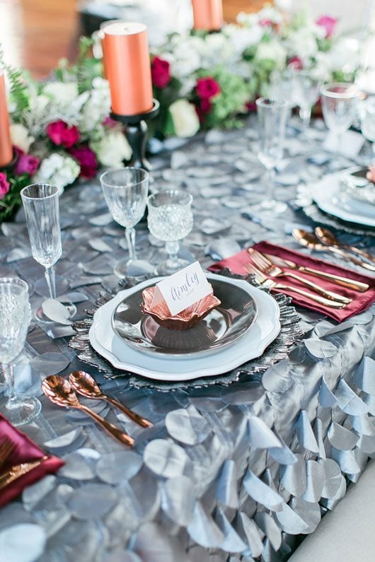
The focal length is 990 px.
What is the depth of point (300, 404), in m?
1.331
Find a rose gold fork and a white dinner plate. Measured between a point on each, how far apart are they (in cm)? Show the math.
Rose gold fork: pixel (281, 273), depth ≈ 155.6 cm
White dinner plate: pixel (188, 361), depth ≈ 131.4 cm
Difference across the image ≈ 18.9 cm
Depth difference = 155.6 - 131.4 = 24.2 cm
Total distance = sqrt(difference across the image^2 + depth difference^2) = sqrt(18.9^2 + 24.2^2) = 30.7 cm
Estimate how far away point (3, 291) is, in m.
1.281
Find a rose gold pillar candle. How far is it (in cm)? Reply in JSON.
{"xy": [128, 68], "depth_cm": 172.5}
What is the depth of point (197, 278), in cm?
136.7
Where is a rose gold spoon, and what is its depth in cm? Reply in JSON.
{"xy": [71, 401], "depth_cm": 130.6}
